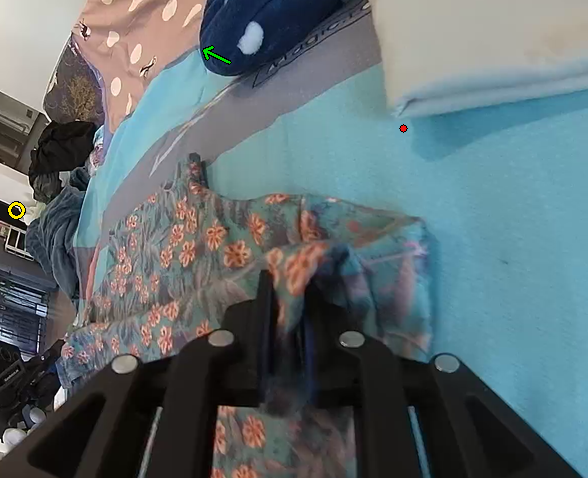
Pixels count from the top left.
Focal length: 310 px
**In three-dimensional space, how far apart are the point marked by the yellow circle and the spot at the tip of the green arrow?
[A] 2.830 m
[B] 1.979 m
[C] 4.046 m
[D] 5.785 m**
[C]

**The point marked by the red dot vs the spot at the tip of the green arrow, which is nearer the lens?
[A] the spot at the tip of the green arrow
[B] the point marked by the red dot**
[B]

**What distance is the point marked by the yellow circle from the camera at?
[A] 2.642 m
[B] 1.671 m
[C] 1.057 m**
[A]

